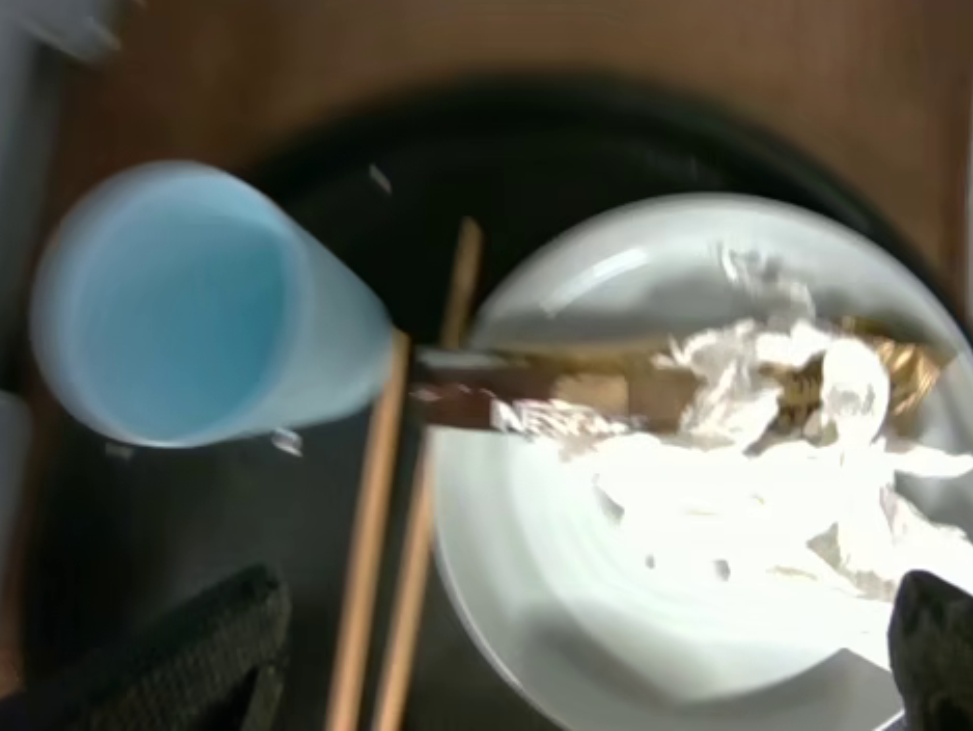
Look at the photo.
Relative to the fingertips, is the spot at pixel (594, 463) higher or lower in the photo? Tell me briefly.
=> The spot at pixel (594, 463) is higher in the photo.
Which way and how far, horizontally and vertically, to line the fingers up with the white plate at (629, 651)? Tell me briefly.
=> Correction is 1.5 centimeters right and 12.4 centimeters down.
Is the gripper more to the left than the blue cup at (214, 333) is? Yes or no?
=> no
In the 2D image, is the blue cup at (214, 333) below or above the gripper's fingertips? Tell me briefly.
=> The blue cup at (214, 333) appears above the gripper's fingertips in the 2D image.
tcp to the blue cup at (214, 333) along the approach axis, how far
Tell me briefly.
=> That'd be 15.3 centimeters.
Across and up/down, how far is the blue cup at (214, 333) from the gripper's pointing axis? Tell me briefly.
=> The gripper should go 13.6 centimeters left and 2.3 centimeters down.
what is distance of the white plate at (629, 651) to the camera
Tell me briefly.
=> Approximately 23.9 centimeters.
